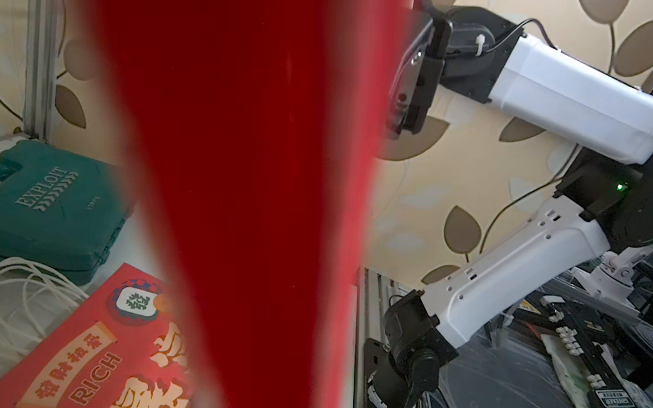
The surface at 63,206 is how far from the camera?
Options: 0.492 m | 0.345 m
0.492 m
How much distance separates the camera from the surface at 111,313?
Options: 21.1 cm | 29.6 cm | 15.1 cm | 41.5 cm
41.5 cm
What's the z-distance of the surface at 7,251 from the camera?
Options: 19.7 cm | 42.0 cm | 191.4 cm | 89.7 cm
42.0 cm
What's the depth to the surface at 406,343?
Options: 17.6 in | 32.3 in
17.6 in
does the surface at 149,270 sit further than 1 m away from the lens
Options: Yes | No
No
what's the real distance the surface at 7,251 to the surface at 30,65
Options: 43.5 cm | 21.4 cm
43.5 cm
